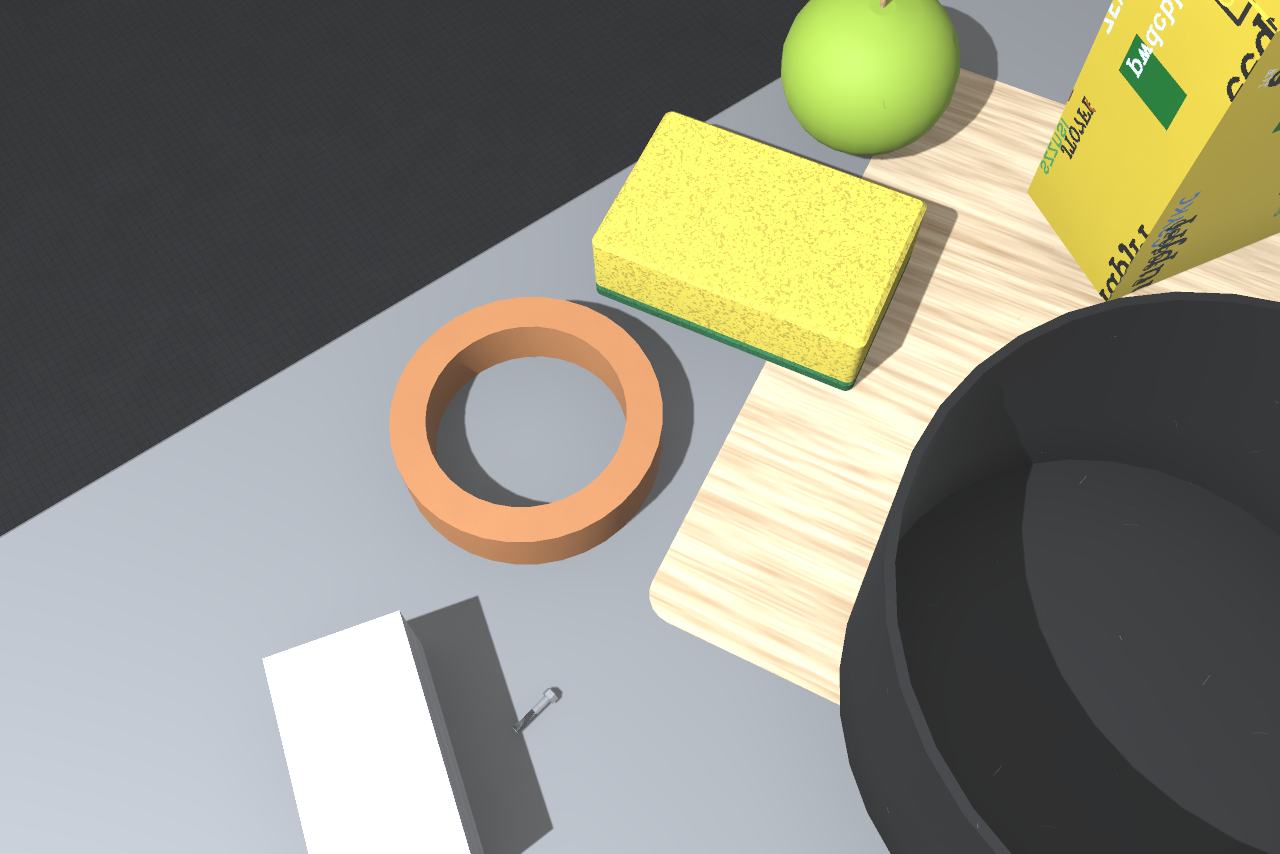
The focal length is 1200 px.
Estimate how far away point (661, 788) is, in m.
0.417
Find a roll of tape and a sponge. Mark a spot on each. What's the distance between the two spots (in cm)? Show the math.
Roll of tape: pixel (491, 347), depth ≈ 47.8 cm
Sponge: pixel (757, 248), depth ≈ 46.7 cm
Difference across the image ≈ 11.1 cm
Depth difference = 47.8 - 46.7 = 1.1 cm
Straight-line distance = √(difference across the image² + depth difference²) = √(11.1² + 1.1²) = 11.2 cm
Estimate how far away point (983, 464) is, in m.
0.445
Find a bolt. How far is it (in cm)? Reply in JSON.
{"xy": [536, 709], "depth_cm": 42.6}
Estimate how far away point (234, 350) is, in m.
1.482
